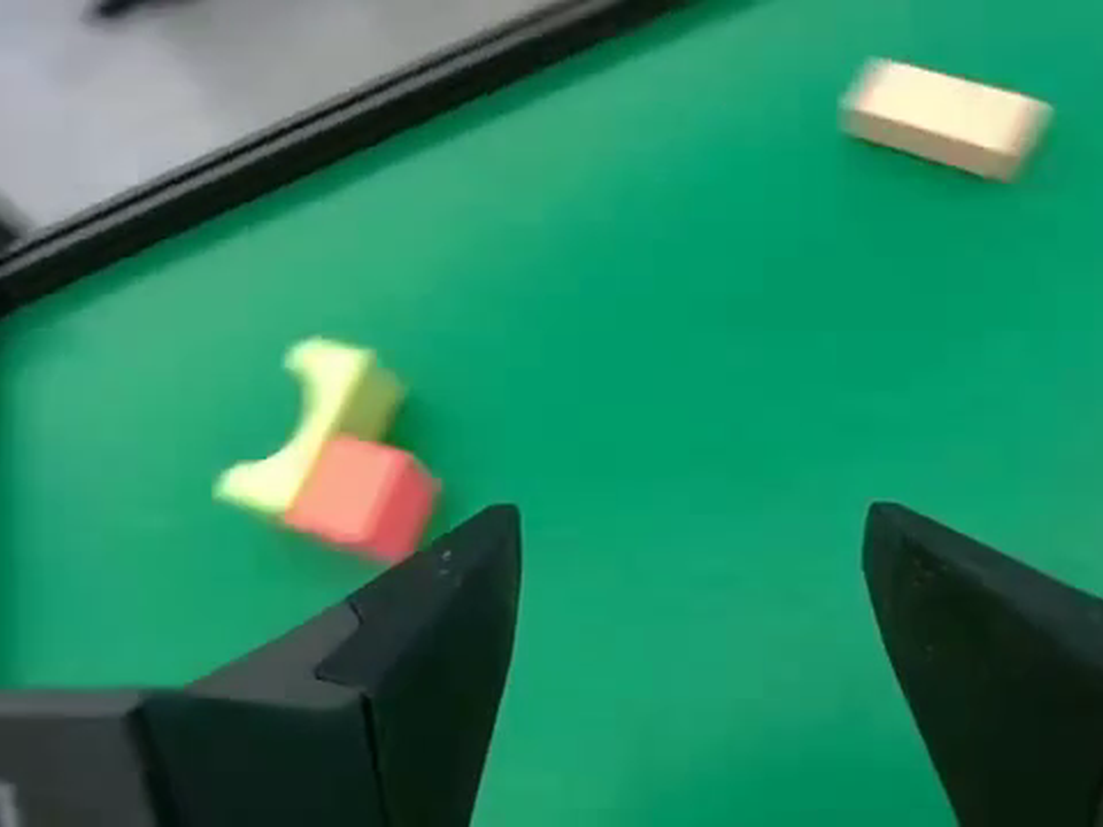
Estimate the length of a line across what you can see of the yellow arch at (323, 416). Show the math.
True span ≈ 6.5 cm
Edge pixels: (267, 516), (362, 348)
Span in pixels = √((362 - 267)² + (516 - 348)²) = 193 px
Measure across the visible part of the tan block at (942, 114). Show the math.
True span ≈ 3.2 cm
Edge pixels: (928, 159), (955, 76)
Span in pixels = √((955 - 928)² + (159 - 76)²) = 87 px
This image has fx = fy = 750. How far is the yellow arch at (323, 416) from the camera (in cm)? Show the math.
Distance = focal length · true span / span in pixels = 750 · 6.5 / 193 = 25.3 cm
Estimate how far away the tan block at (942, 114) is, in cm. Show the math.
Distance = focal length · true span / span in pixels = 750 · 3.2 / 87 = 27.6 cm
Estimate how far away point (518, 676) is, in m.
0.224
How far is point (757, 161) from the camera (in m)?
0.296
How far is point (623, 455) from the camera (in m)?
0.250
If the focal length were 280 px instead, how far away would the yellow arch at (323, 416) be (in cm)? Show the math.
Distance = focal length · true span / span in pixels = 280 · 6.5 / 193 = 9.4 cm
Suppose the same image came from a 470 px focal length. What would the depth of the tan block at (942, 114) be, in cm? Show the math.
Distance = focal length · true span / span in pixels = 470 · 3.2 / 87 = 17.3 cm
